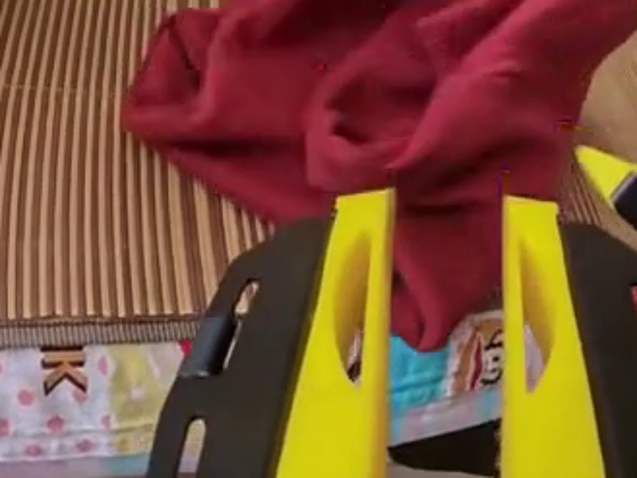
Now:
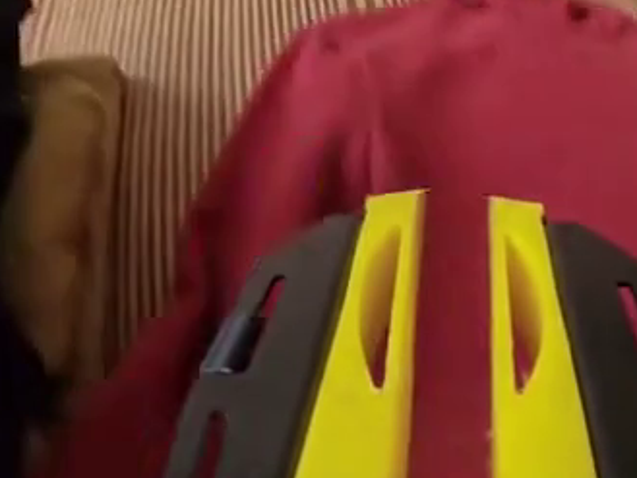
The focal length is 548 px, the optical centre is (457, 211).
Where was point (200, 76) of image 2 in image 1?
out of view
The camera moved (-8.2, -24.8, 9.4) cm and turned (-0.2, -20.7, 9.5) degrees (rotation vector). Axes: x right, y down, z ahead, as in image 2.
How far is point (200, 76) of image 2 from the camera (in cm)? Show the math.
Same point in image 1: out of view, so can't triangulate
Estimated depth ≈ 37.0 cm
